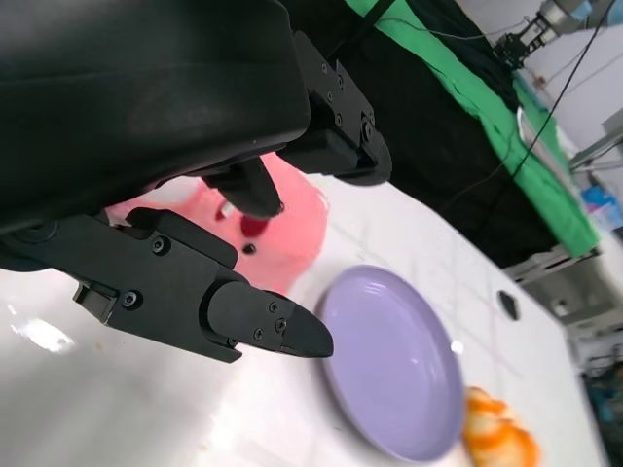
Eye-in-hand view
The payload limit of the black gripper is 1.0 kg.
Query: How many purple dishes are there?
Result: There is one purple dish.
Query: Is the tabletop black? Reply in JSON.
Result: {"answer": "no"}
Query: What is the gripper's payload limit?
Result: The gripper's payload limit is 1.0 kg.
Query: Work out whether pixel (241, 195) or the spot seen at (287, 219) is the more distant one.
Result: the spot seen at (287, 219)
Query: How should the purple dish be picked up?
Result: Grip it gently by the rim and keep it level.
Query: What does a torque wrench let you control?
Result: It lets you control how tightly a bolt or nut is fastened.
